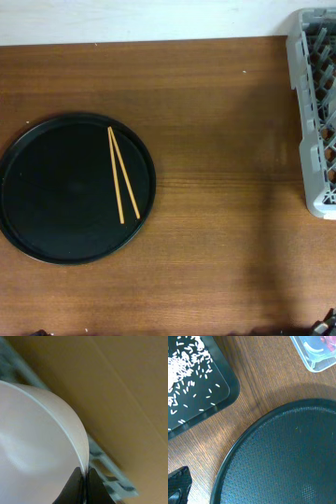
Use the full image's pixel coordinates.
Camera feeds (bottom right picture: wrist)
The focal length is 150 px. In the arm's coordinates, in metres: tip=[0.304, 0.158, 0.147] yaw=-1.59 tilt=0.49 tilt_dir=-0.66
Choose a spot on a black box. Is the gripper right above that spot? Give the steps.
Black box: pixel (216, 391)
Where the gripper would land: (235, 434)
Gap right in the picture ≈ -0.028 m
Gap up in the picture ≈ 0.066 m
Picture right, in the arm's axes = (cos(yaw), sin(yaw)) = (cos(-1.59), sin(-1.59)) = (-0.019, -1.000)
Picture up, in the arm's axes = (-sin(yaw), cos(yaw)) = (1.000, -0.019)
Move = gap right × picture right + gap up × picture up = -0.028 × (-0.019, -1.000) + 0.066 × (1.000, -0.019) = (0.067, 0.027) m
Goal = tip + move = (0.304, 0.158) + (0.067, 0.027) = (0.371, 0.185) m
Distance to move = √(0.067² + 0.027²) = 0.072 m
Lined up (within 0.02 m)? 0.072 ≥ 0.02, so no
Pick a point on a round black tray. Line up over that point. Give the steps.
Round black tray: pixel (303, 452)
Where the gripper would land: (235, 434)
Gap right in the picture ≈ 0.124 m
Gap up in the picture ≈ -0.039 m
Picture right, in the arm's axes = (cos(yaw), sin(yaw)) = (cos(-1.59), sin(-1.59)) = (-0.019, -1.000)
Picture up, in the arm's axes = (-sin(yaw), cos(yaw)) = (1.000, -0.019)
Move = gap right × picture right + gap up × picture up = 0.124 × (-0.019, -1.000) + (-0.039) × (1.000, -0.019) = (-0.041, -0.123) m
Goal = tip + move = (0.304, 0.158) + (-0.041, -0.123) = (0.263, 0.035) m
Distance to move = √((-0.041)² + (-0.123)²) = 0.130 m
Lined up before moving (within 0.02 m)? 0.130 ≥ 0.02, so no
